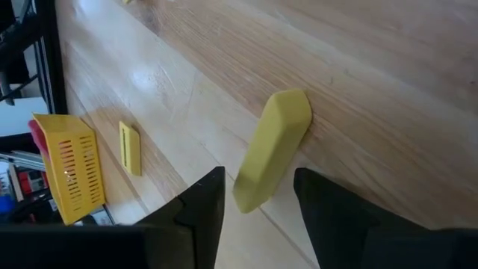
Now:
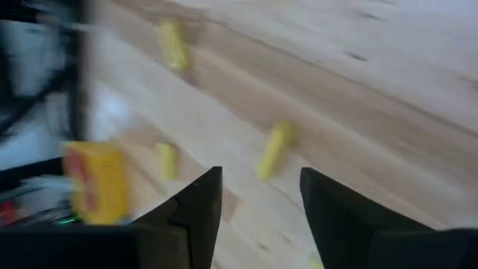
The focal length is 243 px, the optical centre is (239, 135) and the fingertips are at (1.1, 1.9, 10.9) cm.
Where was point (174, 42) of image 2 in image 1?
out of view
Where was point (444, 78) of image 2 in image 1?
out of view
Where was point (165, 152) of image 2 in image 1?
[127, 135]
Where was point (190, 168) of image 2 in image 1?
[155, 159]
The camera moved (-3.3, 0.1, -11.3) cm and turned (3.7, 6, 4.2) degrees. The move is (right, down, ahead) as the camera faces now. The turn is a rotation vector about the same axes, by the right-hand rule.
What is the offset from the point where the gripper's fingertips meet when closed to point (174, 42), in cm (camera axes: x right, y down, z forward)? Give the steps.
Match in image 1: out of view, so can't triangulate
Estimated depth ≈ 27.8 cm
Right of the camera ≈ -7.5 cm
Down from the camera ≈ -10.8 cm
Offset = (right, down, depth) - fingertips = (-7.5, -10.8, 27.8) - (1.1, 1.9, 10.9) = (-8.6, -12.7, 16.9) cm
Between the fingers? no
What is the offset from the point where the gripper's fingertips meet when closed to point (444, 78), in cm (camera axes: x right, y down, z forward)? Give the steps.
Match in image 1: out of view, so can't triangulate
Estimated depth ≈ 14.7 cm
Right of the camera ≈ 12.6 cm
Down from the camera ≈ -3.5 cm
Offset = (right, down, depth) - fingertips = (12.6, -3.5, 14.7) - (1.1, 1.9, 10.9) = (11.5, -5.4, 3.8) cm
Between the fingers? no
